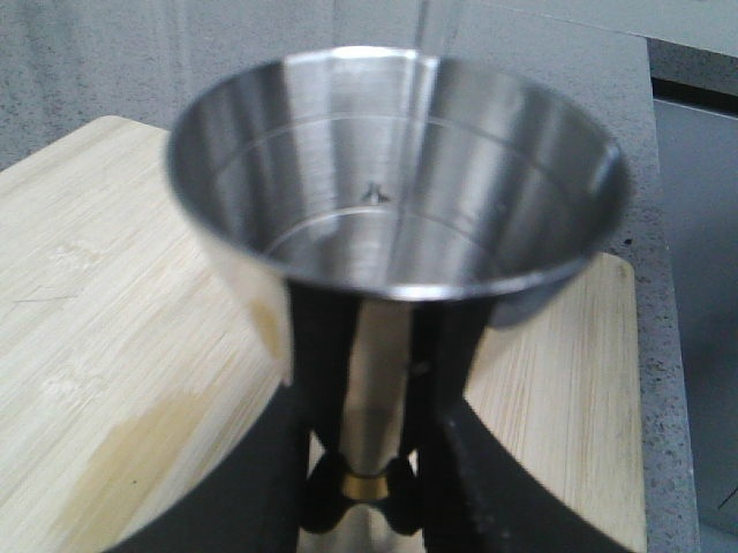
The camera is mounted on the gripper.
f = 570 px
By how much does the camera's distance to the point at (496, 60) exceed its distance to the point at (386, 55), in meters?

roughly 0.407 metres

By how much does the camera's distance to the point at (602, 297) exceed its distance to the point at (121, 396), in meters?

roughly 0.072 metres

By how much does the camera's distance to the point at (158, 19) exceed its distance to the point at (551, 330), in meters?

roughly 0.262 metres

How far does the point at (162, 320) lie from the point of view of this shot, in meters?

roughly 0.201 metres

